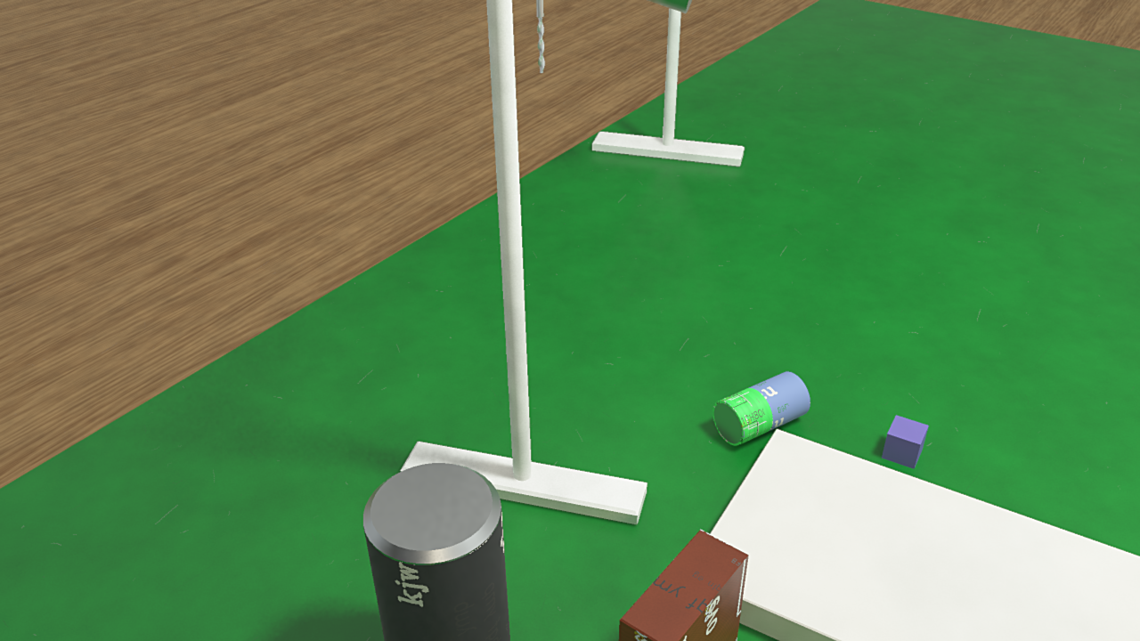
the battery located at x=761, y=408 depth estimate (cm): 67
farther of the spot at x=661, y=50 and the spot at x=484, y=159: spot at x=661, y=50
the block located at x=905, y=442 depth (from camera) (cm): 66
